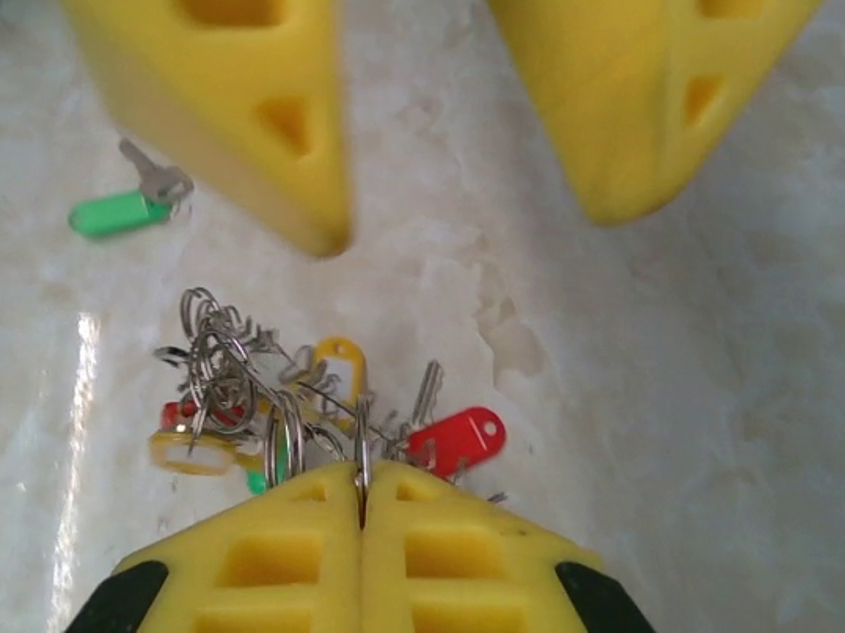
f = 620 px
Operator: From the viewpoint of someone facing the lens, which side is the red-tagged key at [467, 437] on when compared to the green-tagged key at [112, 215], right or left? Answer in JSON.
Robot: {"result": "left"}
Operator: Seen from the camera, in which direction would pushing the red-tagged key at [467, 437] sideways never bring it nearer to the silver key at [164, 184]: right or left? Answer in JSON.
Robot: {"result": "right"}
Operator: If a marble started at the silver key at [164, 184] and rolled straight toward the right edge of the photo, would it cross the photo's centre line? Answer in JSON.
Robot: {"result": "yes"}
